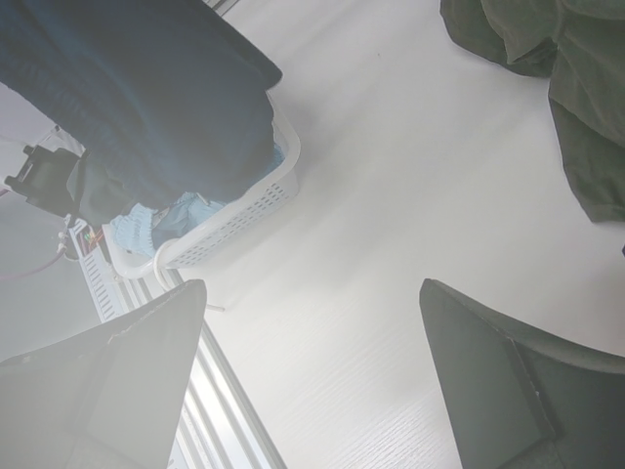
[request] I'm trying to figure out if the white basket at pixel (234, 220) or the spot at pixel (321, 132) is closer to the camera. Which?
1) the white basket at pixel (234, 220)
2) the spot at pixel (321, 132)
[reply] 1
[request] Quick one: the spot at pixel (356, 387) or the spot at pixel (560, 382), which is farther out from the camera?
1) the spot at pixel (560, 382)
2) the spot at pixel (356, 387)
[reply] 2
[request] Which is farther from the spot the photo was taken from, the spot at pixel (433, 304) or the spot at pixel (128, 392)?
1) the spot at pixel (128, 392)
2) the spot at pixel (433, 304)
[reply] 2
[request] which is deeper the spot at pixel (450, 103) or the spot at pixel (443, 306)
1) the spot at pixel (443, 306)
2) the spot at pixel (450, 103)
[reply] 2
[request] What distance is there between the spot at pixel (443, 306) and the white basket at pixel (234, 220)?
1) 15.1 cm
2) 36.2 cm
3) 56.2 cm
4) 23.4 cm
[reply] 2
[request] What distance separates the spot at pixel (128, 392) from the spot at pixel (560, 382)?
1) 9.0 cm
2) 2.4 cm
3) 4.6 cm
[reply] 1
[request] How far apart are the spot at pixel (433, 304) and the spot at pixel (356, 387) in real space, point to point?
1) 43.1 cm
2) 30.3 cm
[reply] 2
